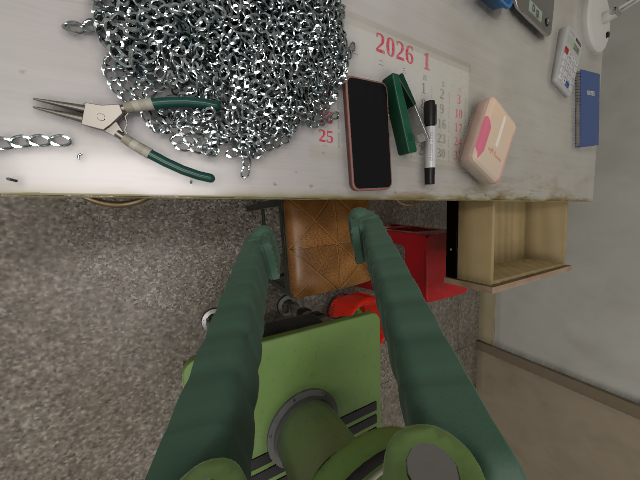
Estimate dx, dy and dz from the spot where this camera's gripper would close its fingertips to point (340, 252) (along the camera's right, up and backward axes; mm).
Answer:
(64, -36, -484)

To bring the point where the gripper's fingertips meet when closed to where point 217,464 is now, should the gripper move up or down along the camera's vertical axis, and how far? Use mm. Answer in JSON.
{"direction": "down", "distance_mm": 50}

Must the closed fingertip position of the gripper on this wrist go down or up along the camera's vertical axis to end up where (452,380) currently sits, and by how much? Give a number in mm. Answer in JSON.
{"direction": "down", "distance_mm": 38}

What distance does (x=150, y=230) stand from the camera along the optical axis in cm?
89.7

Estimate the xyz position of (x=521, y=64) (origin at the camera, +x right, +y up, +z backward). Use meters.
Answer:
(0.463, 0.403, -0.580)

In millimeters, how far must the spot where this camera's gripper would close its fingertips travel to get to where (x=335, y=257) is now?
482

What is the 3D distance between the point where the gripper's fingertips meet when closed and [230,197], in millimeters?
135

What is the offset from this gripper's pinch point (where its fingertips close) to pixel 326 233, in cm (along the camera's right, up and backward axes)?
(2.4, 1.7, -45.8)

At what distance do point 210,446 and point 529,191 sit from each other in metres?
0.816

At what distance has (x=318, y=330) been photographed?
0.652 meters

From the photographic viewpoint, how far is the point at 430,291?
937mm

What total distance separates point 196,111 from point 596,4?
3.728ft

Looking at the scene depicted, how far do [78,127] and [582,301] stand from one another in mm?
2113

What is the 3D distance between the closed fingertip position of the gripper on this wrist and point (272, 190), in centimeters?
12.1

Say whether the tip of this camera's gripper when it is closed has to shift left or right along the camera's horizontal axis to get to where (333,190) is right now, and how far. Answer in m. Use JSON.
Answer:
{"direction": "right", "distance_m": 0.025}

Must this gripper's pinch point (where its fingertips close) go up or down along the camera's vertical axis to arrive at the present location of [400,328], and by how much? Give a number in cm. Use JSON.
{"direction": "down", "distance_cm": 3.2}

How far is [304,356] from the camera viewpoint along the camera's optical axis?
2.093 feet

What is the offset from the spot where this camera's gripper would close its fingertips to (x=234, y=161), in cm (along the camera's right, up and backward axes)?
(-9.5, 9.2, -6.4)

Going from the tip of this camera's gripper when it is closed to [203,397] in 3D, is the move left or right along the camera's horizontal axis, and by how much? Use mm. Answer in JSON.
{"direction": "left", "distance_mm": 29}

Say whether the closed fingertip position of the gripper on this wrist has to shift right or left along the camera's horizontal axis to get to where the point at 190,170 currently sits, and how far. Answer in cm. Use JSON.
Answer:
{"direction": "left", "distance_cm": 13.2}
